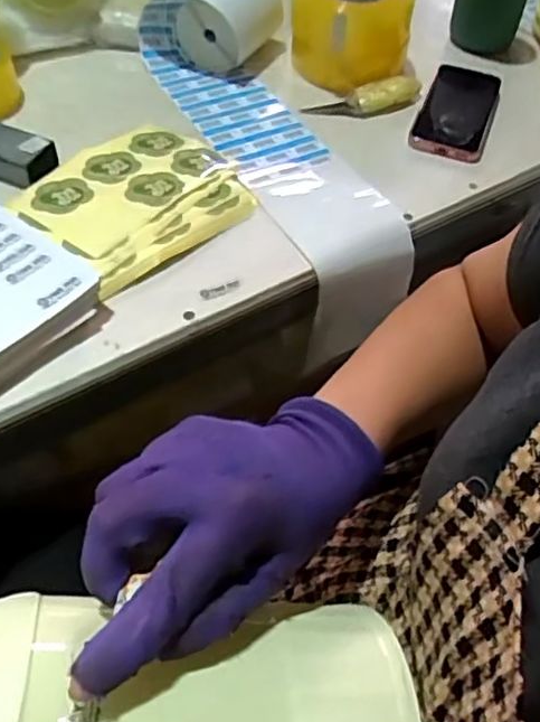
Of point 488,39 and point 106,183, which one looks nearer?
point 106,183

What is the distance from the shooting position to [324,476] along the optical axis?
0.330m

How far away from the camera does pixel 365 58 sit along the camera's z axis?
2.455 ft

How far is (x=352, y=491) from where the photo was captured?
34.0 cm

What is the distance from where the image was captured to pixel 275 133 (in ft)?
2.341

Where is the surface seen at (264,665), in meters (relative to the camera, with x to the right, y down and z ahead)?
(-0.002, 0.133, 0.300)

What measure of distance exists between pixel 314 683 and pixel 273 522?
7.2 centimetres

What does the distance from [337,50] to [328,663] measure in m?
0.639

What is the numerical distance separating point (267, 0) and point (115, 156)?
296 mm

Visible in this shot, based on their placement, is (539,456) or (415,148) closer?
(539,456)

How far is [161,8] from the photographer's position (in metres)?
0.763

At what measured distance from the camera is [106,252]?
0.575m

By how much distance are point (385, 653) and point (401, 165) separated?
51.4 centimetres

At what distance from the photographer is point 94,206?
1.990 ft

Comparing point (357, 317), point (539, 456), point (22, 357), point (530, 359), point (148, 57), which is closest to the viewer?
point (539, 456)

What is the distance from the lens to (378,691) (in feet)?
0.998

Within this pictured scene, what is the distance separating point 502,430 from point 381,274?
0.372m

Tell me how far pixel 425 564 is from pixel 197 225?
15.74 inches

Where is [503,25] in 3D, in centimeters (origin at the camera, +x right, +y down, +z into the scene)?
(28.5, -40.9, 80.2)

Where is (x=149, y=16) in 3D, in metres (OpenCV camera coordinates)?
(-0.136, -0.391, 0.764)

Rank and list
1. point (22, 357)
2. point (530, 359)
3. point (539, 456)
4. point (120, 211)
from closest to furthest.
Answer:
point (539, 456) < point (530, 359) < point (22, 357) < point (120, 211)

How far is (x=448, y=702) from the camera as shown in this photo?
27.3 centimetres

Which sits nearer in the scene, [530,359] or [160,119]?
[530,359]
